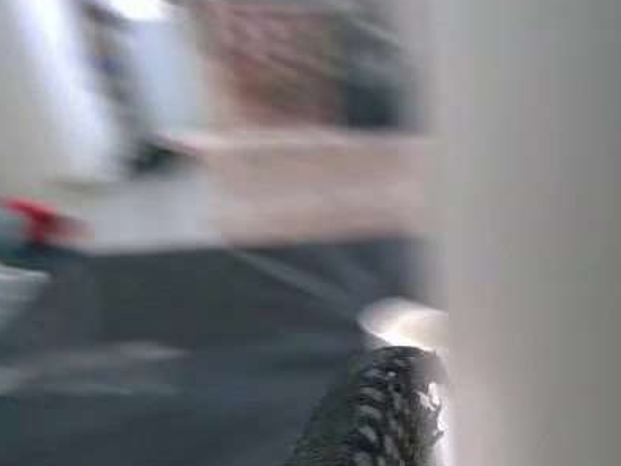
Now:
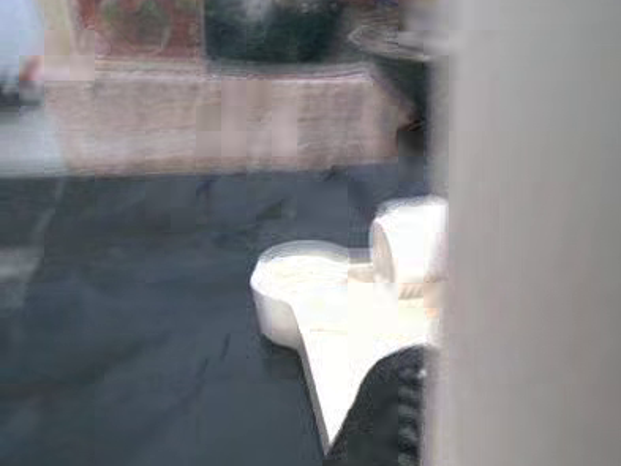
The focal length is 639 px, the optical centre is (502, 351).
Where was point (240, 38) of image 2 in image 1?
[372, 101]
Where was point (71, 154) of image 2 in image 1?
[229, 223]
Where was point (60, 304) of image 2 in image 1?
[209, 387]
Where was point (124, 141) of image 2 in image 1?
[272, 207]
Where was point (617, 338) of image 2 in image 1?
out of view
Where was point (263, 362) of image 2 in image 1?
hidden
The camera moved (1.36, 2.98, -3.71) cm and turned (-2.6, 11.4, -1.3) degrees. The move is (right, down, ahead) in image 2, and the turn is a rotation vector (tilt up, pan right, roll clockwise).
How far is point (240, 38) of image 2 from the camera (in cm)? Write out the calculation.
Match in image 1: (372, 101)
Lens distortion: small
Corrected for the turn = (372, 101) rotated by (2.6, -11.4, 1.3) degrees = (235, 45)
Parallax in y = 45 - 38 = 7 px, too small to triangulate
Depth ≈ 92.2 cm
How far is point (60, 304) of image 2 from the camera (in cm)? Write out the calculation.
Match in image 1: (209, 387)
Lens distortion: small
Corrected for the turn = (209, 387) rotated by (2.6, -11.4, 1.3) degrees = (37, 351)
Parallax in y = 351 - 304 = 47 px
Pixels from centre = 351 - 351 = 0 px
Depth = (focal length * move down - pixels from centre * move ahead) / parallax = (639 * 2.98 - 0 * (-3.71)) / 47 = (1904.22 - 0) / 47 = 1904.22 / 47 = 40.5 cm
